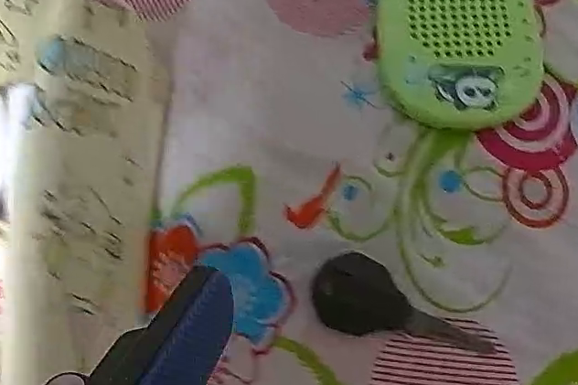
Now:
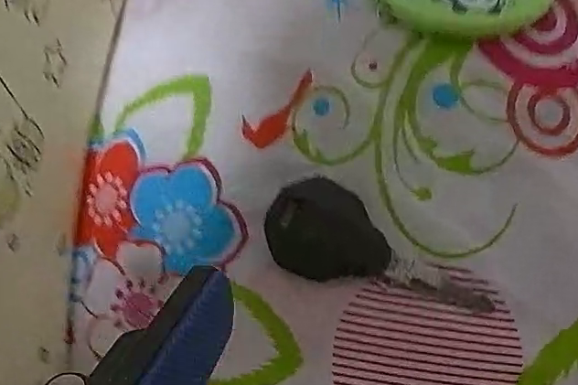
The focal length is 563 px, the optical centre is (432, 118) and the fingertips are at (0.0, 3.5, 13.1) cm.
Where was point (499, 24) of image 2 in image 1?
[494, 118]
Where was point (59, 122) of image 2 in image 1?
[134, 216]
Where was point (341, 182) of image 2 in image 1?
[370, 255]
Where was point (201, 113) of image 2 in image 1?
[249, 200]
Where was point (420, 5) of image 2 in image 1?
[428, 104]
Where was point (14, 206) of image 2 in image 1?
[110, 292]
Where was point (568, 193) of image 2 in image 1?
[551, 256]
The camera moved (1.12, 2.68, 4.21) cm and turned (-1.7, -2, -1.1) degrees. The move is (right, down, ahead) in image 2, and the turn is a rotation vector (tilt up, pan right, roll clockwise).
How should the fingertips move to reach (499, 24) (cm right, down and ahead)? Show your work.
Match in image 1: (494, 118)
Lens distortion: small
With the camera's turn undone = (494, 118) rotated by (1.7, 2, 1.1) degrees = (514, 103)
Disparity in y = 103 - 24 = 79 px
Pixels from centre = 103 - 118 = -15 px
Depth = (focal length · move down - pixels from centre · move ahead) / disparity = (563 · 2.68 - (-15) · 4.21) / 79 = (1508.84 - (-63.15)) / 79 = 1571.99 / 79 = 19.9 cm
Right of the camera = (x - centre x) · depth / focal length = (499 - 432) · 19.9 / 563 = 2.4 cm
Down from the camera = (y - centre y) · depth / focal length = (24 - 118) · 19.9 / 563 = -3.3 cm
From the fingertips = (right, down, depth) - fingertips = (2.4, -3.3, 19.9) - (0.0, 3.5, 13.1) = (2.4, -6.8, 6.8) cm
Would closing now pinch that exact spot? no
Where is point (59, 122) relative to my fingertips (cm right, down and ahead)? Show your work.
Match in image 1: (134, 216)
Lens distortion: too large to triangulate
Depth by eye ≈ 14.4 cm
Right of the camera ≈ -11.3 cm
Down from the camera ≈ 0.1 cm
From the fingertips = (right, down, depth) - fingertips = (-11.3, 0.1, 14.4) - (0.0, 3.5, 13.1) = (-11.3, -3.4, 1.3) cm
Would closing now pinch that exact spot? no
